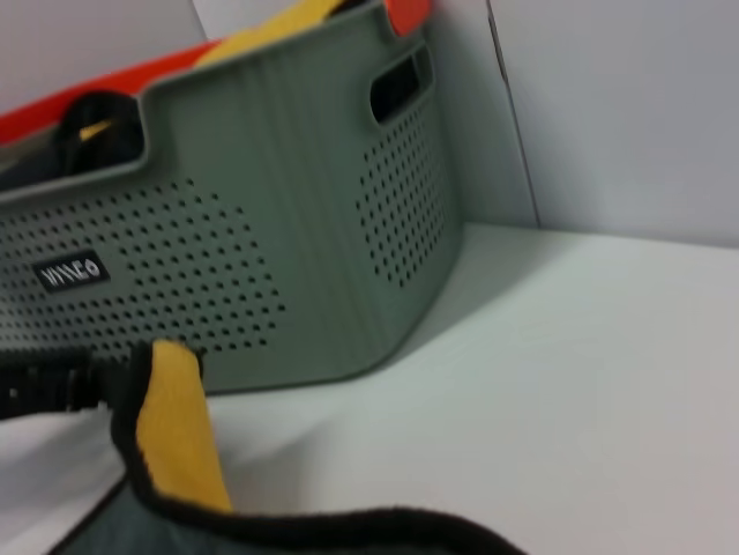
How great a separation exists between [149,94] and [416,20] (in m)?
0.18

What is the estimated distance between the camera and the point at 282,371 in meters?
0.44

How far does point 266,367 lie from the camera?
44.2 centimetres

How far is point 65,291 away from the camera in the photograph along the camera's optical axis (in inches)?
17.20

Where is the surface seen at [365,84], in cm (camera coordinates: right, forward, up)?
(-0.7, 40.3, 11.1)

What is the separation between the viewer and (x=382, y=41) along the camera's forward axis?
0.41m

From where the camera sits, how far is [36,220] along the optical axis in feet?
1.33

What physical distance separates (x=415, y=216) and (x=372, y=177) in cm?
6.4

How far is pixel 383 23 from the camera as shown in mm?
400

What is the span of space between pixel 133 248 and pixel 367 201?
0.14 metres

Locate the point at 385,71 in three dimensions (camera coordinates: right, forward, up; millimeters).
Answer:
(5, 414, 123)

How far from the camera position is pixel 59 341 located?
46.7cm

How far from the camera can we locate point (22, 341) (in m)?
0.47

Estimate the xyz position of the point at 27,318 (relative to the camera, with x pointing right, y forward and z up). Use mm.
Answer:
(-228, 459, -26)

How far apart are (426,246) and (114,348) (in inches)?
8.59

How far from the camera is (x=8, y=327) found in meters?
0.47
